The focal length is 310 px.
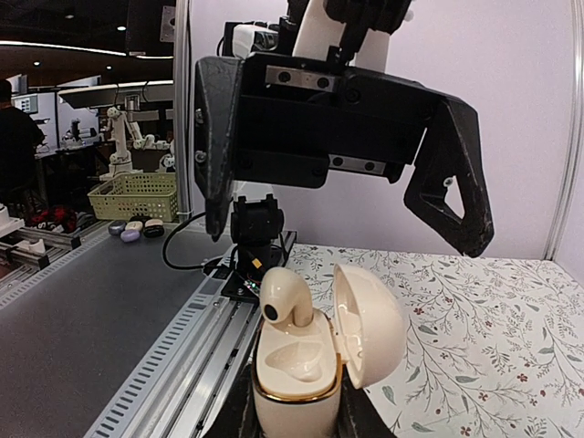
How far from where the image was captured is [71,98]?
0.713 metres

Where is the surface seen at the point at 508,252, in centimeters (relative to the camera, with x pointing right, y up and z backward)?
(58.5, -9.5, -70.2)

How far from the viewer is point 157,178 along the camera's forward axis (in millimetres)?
969

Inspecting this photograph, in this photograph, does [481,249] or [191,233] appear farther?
[191,233]

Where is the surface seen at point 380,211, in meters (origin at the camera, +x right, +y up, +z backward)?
(0.209, 0.014, -0.729)

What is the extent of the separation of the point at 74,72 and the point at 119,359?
518.8cm

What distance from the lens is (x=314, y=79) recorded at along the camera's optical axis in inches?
5.80

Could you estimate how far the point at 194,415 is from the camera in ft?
0.912

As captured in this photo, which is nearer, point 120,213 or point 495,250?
point 495,250

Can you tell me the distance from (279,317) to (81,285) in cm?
57.4

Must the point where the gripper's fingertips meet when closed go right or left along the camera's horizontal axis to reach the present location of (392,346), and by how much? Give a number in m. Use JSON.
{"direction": "right", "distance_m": 0.023}

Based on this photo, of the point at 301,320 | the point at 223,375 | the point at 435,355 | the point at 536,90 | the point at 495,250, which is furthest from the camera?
the point at 495,250

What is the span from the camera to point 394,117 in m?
0.147

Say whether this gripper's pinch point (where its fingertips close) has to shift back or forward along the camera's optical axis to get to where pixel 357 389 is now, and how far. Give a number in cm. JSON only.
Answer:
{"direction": "back", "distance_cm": 1.9}

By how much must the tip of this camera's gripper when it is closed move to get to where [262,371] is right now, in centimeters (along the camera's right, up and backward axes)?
(-0.9, 1.4, 2.2)

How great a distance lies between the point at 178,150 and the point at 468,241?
743mm

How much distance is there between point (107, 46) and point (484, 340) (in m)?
5.392

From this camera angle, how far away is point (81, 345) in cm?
34.9

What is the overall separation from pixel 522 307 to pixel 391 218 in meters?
0.372

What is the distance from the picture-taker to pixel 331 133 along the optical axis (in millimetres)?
161

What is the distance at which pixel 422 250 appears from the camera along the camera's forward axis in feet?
2.428

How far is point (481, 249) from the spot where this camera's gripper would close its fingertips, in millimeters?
82

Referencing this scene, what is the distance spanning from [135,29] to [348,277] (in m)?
0.918

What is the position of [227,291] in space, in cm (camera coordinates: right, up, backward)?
(-11.0, -12.5, -50.5)

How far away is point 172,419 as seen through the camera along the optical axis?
0.889 ft

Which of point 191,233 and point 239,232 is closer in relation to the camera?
point 239,232

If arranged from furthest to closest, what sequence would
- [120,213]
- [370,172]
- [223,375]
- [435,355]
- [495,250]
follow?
[120,213] → [495,250] → [435,355] → [223,375] → [370,172]
